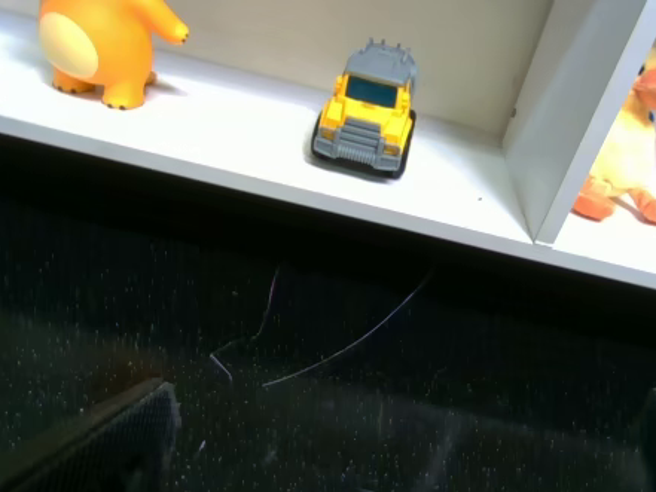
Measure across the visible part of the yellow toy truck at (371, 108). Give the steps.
Actual size ≈ 7.6 cm
Opposite edges: (355, 163), (390, 46)
Apparent size = sqrt((390 - 355)^2 + (163 - 46)^2) = 122 px
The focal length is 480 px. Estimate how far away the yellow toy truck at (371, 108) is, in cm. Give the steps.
Depth = focal length * actual size / apparent size = 480 * 7.6 / 122 = 29.9 cm
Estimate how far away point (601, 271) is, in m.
0.305
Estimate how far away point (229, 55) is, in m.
0.441
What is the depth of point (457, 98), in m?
0.452
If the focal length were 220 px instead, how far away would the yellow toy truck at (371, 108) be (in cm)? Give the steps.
Depth = focal length * actual size / apparent size = 220 * 7.6 / 122 = 13.7 cm
